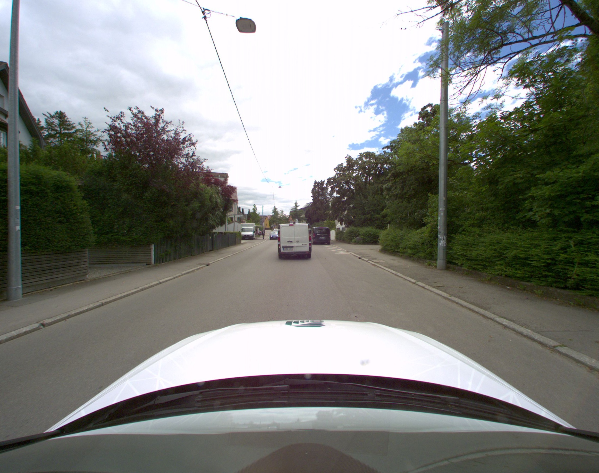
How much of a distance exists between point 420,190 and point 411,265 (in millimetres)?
8130

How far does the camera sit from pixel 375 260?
463 inches

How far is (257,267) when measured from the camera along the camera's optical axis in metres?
10.00

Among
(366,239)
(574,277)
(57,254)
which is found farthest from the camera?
(366,239)

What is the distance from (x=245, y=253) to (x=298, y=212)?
40367 mm

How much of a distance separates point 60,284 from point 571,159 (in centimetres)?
1347

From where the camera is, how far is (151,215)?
10.3 m

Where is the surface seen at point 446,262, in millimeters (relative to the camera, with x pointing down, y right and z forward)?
(1032, 5850, 9348)

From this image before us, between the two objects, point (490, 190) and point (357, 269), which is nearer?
point (490, 190)

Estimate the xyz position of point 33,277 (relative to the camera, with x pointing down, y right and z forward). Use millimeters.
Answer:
(993, -6507, 5854)

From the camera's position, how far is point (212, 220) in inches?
637

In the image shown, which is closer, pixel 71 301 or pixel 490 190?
pixel 71 301

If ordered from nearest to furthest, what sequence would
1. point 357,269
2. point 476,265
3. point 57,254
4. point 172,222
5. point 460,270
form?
1. point 57,254
2. point 476,265
3. point 460,270
4. point 357,269
5. point 172,222

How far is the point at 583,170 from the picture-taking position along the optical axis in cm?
471

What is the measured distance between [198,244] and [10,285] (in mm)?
10112

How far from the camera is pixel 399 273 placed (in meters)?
8.29

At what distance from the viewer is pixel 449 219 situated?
361 inches

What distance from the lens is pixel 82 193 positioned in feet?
23.3

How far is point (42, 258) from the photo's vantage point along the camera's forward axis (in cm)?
607

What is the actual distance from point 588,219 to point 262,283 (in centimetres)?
748

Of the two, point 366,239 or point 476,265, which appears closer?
point 476,265

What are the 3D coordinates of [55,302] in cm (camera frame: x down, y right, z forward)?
(142, -527, 517)

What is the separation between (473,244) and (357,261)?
523 centimetres
